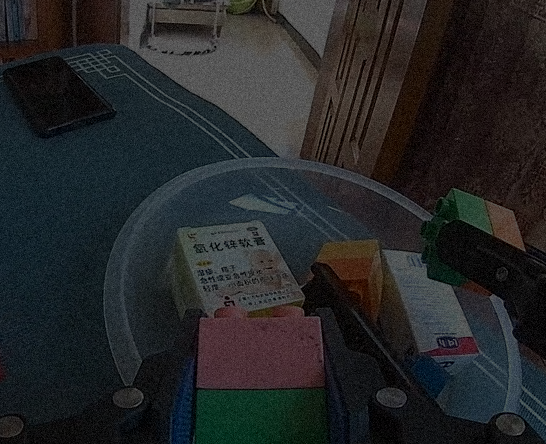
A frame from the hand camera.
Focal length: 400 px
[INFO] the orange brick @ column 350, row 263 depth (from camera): 20.0cm
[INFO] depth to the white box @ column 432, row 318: 20.4cm
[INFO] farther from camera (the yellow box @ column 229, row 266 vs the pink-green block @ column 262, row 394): the yellow box
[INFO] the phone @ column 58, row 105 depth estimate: 32.4cm
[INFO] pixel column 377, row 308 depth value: 20.5cm
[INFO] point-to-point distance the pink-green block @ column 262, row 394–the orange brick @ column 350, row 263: 11.8cm
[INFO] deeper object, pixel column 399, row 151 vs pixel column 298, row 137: pixel column 298, row 137
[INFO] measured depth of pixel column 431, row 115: 68.1cm
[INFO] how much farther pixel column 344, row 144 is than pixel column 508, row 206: 28.7cm
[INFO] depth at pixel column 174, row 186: 21.5cm
